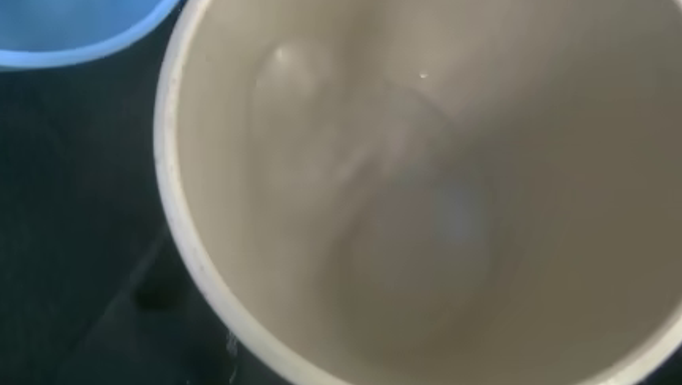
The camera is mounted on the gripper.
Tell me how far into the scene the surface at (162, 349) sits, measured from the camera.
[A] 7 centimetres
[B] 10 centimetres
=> [A] 7 centimetres
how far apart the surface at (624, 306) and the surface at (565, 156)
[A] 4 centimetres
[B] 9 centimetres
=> [A] 4 centimetres
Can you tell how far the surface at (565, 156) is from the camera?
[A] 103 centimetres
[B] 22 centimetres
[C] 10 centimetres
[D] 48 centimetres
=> [C] 10 centimetres
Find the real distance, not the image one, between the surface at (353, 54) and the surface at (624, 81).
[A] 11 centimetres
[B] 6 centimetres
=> [B] 6 centimetres
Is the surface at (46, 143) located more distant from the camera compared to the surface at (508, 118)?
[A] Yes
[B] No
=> [A] Yes
